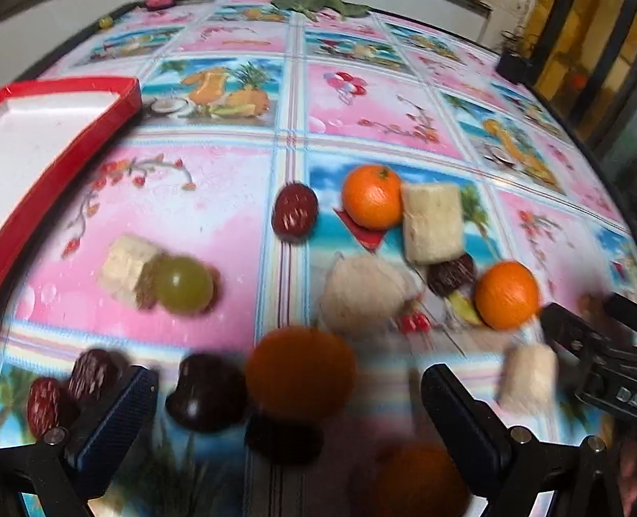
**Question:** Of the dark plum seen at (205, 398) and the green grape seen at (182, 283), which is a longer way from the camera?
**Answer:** The green grape

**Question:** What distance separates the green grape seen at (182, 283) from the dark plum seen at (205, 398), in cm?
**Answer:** 4.3cm

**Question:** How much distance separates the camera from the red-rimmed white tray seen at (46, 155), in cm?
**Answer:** 15.1cm

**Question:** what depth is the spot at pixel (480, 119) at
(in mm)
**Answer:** 285mm

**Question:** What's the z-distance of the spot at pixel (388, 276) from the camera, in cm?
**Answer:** 12.5cm

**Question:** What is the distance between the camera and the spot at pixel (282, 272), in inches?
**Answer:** 5.6in

